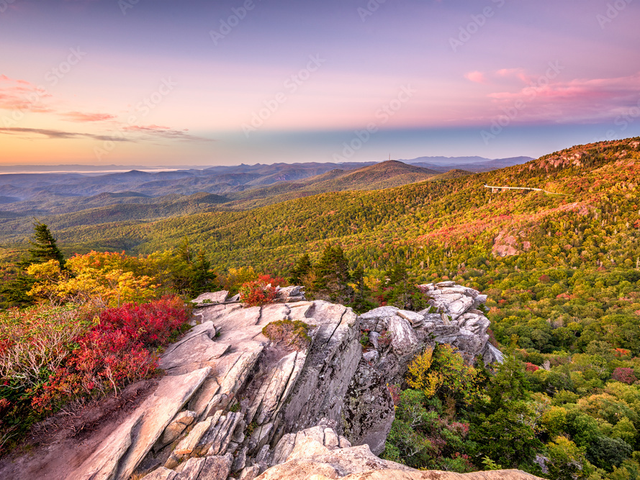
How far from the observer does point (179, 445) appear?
1162 centimetres

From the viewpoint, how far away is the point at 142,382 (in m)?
14.2

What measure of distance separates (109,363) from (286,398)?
387 inches

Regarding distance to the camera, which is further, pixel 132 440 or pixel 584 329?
pixel 584 329

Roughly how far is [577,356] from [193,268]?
82596mm

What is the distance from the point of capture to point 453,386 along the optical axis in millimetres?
28696

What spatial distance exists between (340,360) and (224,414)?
9779 millimetres

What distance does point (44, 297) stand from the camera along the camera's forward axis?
28648 millimetres

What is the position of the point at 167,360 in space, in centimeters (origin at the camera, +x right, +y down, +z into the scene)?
(-1020, 818, 1713)

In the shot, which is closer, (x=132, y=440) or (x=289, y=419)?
(x=132, y=440)

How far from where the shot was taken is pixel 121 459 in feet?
35.4

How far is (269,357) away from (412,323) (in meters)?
19.7

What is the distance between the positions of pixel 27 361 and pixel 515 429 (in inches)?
1363

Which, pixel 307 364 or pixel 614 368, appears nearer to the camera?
pixel 307 364

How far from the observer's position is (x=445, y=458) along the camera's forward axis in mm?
21672

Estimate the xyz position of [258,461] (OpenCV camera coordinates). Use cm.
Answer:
(-306, 1130, 1279)

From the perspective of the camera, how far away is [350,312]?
960 inches

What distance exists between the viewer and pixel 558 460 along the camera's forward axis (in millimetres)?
24898

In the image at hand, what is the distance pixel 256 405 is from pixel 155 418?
502cm

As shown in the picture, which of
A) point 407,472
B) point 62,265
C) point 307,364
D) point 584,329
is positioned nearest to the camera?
point 407,472

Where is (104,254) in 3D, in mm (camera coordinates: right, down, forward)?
(-28595, 2116, 34274)

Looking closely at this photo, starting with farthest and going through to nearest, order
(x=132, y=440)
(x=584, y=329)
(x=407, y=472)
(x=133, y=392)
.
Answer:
(x=584, y=329), (x=133, y=392), (x=132, y=440), (x=407, y=472)

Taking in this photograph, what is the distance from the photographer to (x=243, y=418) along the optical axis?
13951mm
